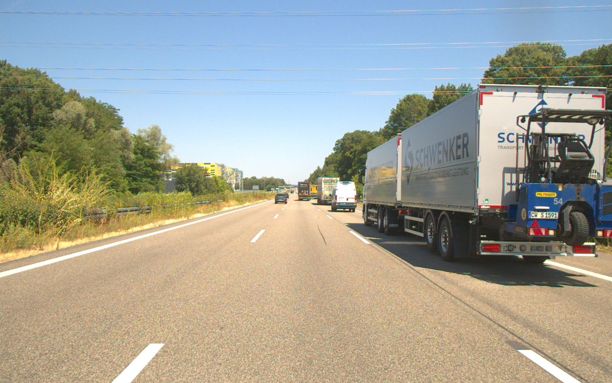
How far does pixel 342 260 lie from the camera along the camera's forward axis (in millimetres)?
12768

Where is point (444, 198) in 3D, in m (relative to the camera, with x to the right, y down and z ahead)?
(3.34, 0.16, 13.05)

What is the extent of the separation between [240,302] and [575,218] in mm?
5190

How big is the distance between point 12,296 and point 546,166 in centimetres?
878

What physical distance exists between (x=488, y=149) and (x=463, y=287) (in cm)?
264

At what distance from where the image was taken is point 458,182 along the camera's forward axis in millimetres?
11727

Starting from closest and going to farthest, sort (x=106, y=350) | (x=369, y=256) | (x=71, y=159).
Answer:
(x=106, y=350), (x=369, y=256), (x=71, y=159)

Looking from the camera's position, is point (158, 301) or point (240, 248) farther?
point (240, 248)

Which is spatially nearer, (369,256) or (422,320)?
(422,320)

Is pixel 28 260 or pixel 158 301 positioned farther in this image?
pixel 28 260

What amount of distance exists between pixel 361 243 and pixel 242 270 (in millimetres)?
7021

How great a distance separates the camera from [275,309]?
23.7ft

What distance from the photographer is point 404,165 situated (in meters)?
17.8

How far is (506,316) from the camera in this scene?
695 centimetres

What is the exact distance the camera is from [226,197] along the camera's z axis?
58379mm

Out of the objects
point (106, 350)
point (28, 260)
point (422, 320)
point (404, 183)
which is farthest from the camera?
point (404, 183)

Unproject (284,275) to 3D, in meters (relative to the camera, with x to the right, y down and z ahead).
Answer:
(-0.43, 1.56, 10.49)

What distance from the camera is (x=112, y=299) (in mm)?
7757

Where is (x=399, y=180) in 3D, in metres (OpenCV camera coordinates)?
(3.23, -0.37, 18.64)

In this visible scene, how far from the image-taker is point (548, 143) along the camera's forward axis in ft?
31.4

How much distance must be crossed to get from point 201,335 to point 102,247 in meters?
10.2

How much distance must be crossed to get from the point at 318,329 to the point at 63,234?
43.2ft

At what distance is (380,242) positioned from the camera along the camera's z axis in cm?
1787
